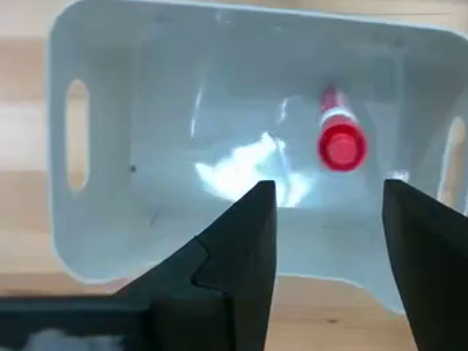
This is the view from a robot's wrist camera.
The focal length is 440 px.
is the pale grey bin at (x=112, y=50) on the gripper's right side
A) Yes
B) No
B
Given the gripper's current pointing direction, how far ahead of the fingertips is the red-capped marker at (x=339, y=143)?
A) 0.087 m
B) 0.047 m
B
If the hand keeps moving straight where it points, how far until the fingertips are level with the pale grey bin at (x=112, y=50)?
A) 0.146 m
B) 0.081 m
A
